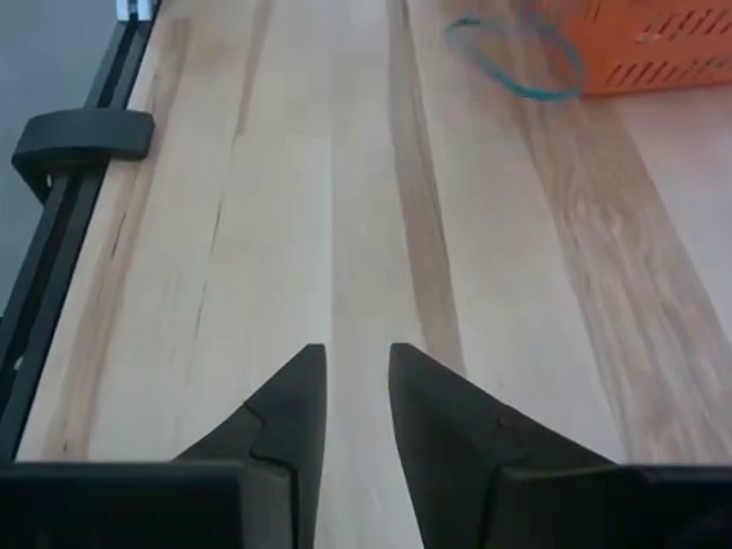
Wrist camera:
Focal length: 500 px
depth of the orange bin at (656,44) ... 20.4 cm
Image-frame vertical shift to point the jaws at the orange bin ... Up
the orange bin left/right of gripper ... Right
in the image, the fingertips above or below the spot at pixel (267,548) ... Above
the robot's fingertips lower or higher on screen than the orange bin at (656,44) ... Lower
